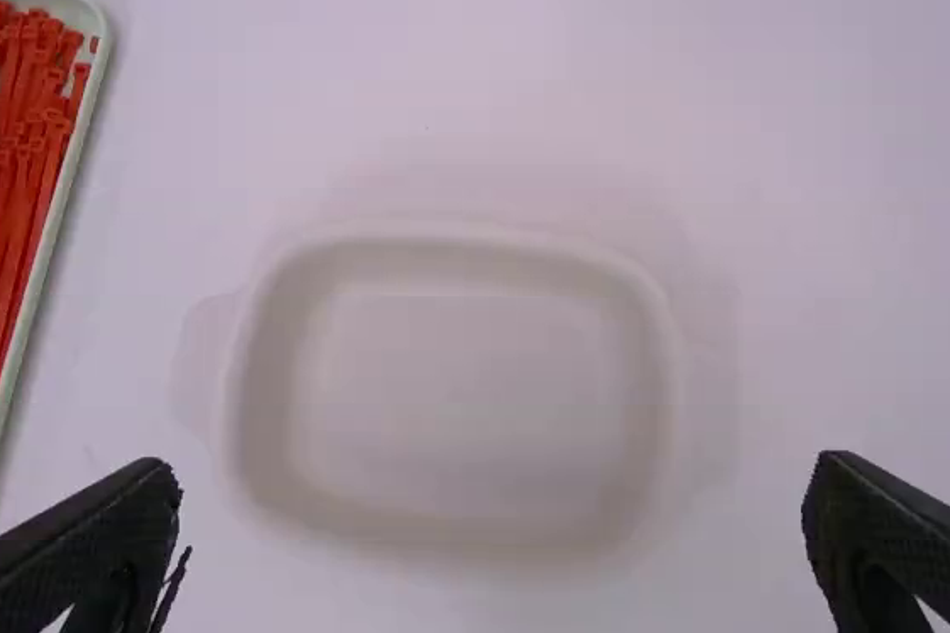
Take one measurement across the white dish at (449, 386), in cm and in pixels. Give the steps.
Actual span ≈ 18.5 cm
Opposite edges: (236, 365), (664, 412)
Span in the image = √((664 - 236)² + (412 - 365)²) = 431 px
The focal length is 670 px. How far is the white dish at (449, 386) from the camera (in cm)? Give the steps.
Distance from the camera = focal length · actual span / span in the image = 670 · 18.5 / 431 = 28.8 cm
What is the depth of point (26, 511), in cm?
30.8
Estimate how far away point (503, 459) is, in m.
0.30
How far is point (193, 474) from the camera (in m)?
0.31
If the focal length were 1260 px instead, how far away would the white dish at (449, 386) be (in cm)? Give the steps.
Distance from the camera = focal length · actual span / span in the image = 1260 · 18.5 / 431 = 54.1 cm
